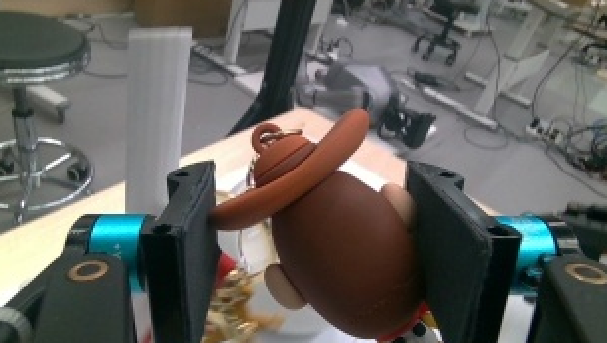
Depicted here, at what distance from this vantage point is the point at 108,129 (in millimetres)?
1630

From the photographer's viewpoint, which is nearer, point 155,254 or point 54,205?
point 155,254

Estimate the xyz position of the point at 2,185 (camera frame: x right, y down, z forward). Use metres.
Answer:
(-0.903, 0.040, 1.224)

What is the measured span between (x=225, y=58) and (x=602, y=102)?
2.955 meters

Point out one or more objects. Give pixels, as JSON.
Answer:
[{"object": "metal ring", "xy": [268, 135]}, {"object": "gold chain", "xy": [235, 316]}]

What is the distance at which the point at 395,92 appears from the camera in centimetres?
211.3

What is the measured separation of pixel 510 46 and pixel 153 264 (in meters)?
2.920

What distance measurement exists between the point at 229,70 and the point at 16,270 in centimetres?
218.1

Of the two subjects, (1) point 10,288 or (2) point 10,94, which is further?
(2) point 10,94

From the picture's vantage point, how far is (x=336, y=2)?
12.701ft

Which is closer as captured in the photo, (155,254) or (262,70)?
(155,254)

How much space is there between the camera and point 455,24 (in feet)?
12.958

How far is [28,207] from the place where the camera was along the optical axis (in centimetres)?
115.7

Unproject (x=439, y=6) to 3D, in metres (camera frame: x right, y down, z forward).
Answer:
(1.096, -1.335, 3.646)

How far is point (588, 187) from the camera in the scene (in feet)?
8.029

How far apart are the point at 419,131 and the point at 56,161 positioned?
60.23 inches

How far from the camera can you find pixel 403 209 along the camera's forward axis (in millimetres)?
106

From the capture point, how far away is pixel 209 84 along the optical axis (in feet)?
7.472
